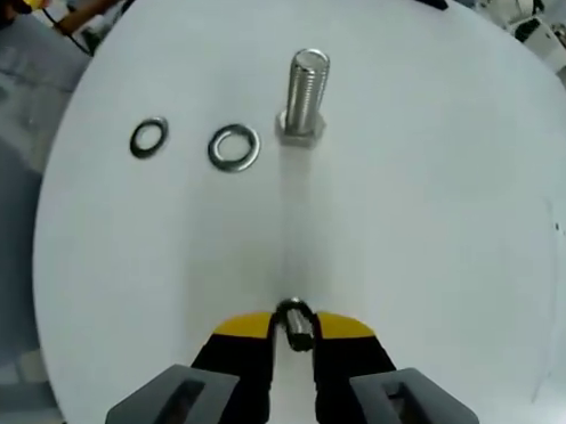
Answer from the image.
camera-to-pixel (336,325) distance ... 9.6 centimetres
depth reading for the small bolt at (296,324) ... 12.3 centimetres
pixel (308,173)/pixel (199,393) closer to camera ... Pixel (199,393)
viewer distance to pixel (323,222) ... 14.8 centimetres
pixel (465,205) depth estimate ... 15.5 centimetres
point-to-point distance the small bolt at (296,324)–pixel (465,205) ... 15.8 centimetres
